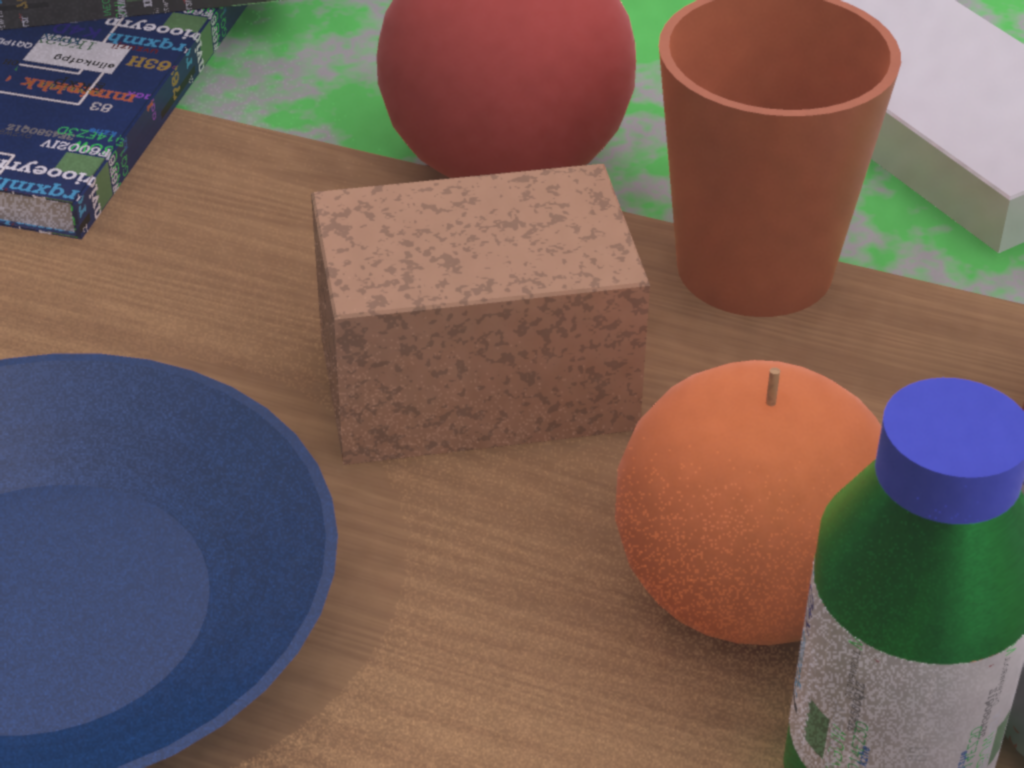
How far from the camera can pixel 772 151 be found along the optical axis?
0.556 m

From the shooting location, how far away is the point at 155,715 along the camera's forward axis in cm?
47.4

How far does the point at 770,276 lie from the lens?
593 millimetres

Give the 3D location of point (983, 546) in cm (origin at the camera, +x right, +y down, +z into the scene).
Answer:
(9.6, 3.3, 40.5)

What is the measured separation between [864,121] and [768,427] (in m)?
0.126

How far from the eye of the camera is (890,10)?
703 millimetres

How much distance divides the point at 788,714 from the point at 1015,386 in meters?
0.146

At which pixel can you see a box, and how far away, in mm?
[479, 312], 527 mm

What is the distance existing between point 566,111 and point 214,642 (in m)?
0.207

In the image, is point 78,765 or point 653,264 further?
point 653,264

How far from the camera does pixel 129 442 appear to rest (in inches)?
21.48

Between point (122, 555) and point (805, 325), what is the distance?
0.710ft

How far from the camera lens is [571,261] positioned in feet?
1.765

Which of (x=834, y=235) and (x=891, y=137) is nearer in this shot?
(x=834, y=235)

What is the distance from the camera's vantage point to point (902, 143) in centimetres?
65.4

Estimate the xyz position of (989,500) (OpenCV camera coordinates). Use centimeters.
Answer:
(9.5, 2.3, 39.8)

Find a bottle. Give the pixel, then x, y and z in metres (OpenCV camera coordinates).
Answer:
(918, 592), at (0.083, 0.043, 0.407)

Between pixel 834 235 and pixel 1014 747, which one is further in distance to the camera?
pixel 834 235

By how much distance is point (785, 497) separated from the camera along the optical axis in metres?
0.464
